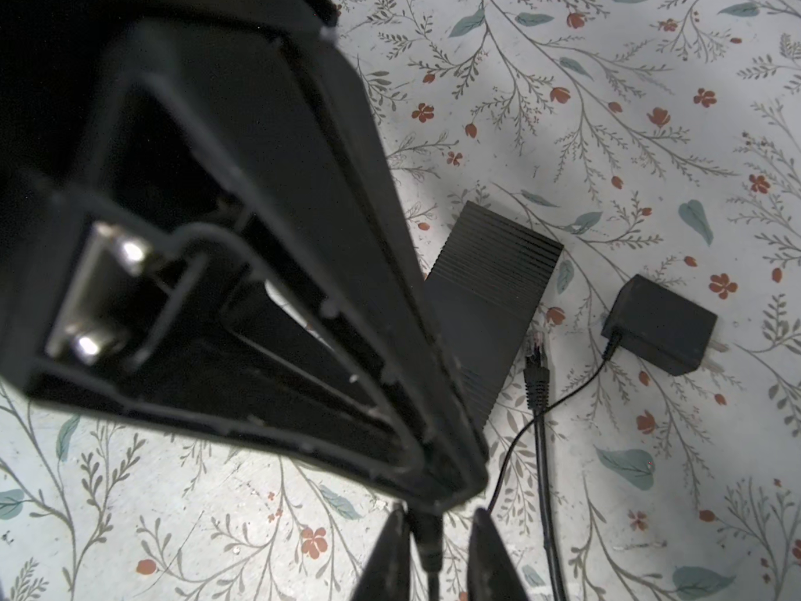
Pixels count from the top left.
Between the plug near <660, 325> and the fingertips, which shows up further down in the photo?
The fingertips
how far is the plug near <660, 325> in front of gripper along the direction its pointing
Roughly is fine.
Approx. 5 inches
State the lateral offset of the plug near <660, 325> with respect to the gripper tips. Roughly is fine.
5 inches right
